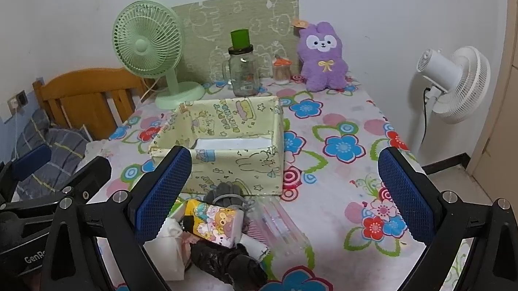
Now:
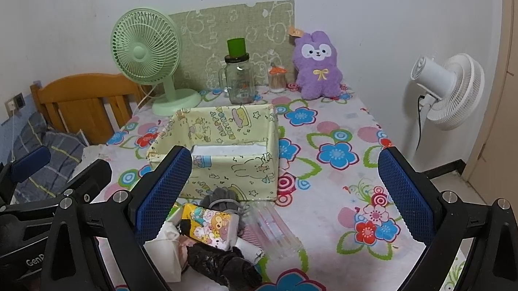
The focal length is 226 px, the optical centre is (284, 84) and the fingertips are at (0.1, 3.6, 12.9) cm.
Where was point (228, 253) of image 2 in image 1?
[232, 250]
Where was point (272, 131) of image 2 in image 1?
[278, 124]
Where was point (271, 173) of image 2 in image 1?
[277, 167]
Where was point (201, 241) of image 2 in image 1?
[204, 238]
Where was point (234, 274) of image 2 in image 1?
[239, 273]
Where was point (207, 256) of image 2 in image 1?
[211, 254]
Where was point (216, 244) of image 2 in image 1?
[220, 241]
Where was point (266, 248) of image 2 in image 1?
[272, 244]
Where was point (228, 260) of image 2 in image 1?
[233, 258]
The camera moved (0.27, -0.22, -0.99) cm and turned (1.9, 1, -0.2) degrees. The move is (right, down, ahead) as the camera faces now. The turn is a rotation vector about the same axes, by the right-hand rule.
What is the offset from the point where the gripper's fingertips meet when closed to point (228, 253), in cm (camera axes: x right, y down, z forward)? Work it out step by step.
In image 1: (232, 250)
Lens distortion: too large to triangulate
Depth by eye ≈ 20.6 cm
Right of the camera ≈ -6.7 cm
Down from the camera ≈ 20.1 cm
Offset = (right, down, depth) - fingertips = (-6.7, 20.1, 20.6) - (0.1, 3.6, 12.9) = (-6.8, 16.5, 7.7) cm
Between the fingers? no
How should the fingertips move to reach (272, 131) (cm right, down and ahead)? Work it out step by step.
In image 1: (278, 124)
Lens distortion: small
Without the rotation = (278, 124) rotated by (-1.9, -1, 0.2) degrees = (274, 132)
Parallax in x = 274 - 272 = 2 px, too small to triangulate
Depth by eye ≈ 34.0 cm
Right of the camera ≈ -1.8 cm
Down from the camera ≈ 7.3 cm
Offset = (right, down, depth) - fingertips = (-1.8, 7.3, 34.0) - (0.1, 3.6, 12.9) = (-1.9, 3.7, 21.1) cm
Between the fingers? no
